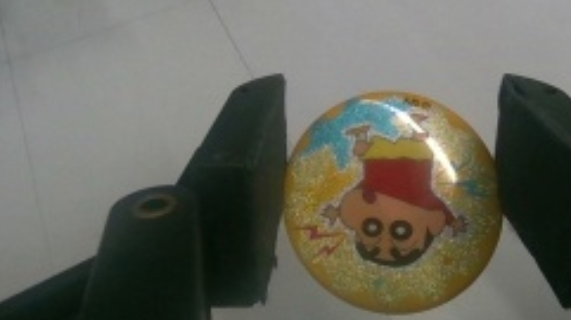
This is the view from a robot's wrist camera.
I'm wondering whether the round glittery yellow badge near (392, 186) is less wide than 2 cm.
Answer: no
So how far away from us is the round glittery yellow badge near (392, 186) in this picture? Tell me briefly.
Answer: The round glittery yellow badge near (392, 186) appears at a camera distance of 8.3 cm.
